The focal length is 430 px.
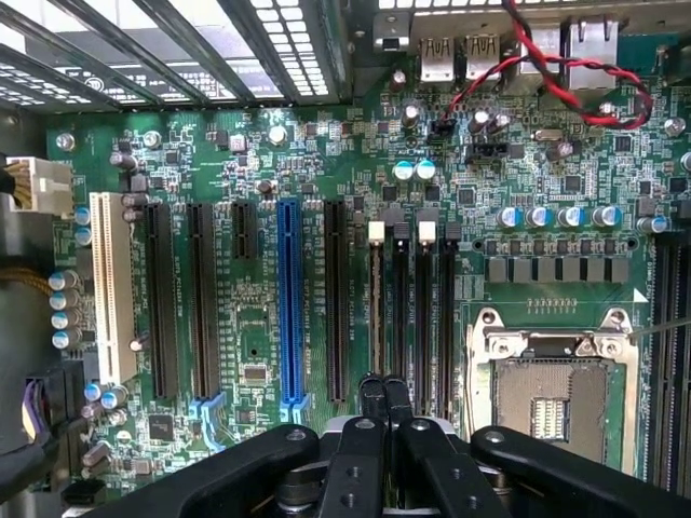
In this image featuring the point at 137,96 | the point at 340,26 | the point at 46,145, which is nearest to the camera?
the point at 340,26

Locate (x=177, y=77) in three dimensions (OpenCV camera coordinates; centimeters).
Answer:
(-6.3, -7.0, 15.8)

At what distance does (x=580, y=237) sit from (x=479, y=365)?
7.2 cm

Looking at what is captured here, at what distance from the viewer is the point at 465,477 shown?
81 millimetres

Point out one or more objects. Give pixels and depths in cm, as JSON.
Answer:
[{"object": "processor socket", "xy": [550, 399], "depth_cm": 19.1}]

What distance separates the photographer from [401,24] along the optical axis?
153 millimetres

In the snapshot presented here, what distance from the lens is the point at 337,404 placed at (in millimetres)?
199

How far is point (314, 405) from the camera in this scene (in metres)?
0.199

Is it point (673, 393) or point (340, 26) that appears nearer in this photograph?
point (340, 26)

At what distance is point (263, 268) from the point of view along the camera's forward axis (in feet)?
0.642

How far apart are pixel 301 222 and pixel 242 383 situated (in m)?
0.081

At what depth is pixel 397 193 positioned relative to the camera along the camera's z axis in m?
0.189

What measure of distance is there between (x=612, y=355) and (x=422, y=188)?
110 millimetres

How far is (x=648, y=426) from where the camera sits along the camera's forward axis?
0.189 meters

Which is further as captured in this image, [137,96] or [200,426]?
[200,426]

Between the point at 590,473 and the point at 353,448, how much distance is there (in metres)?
0.049

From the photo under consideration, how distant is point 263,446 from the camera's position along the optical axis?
0.313ft

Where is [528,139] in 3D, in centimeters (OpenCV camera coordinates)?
(8.0, -5.4, 18.4)
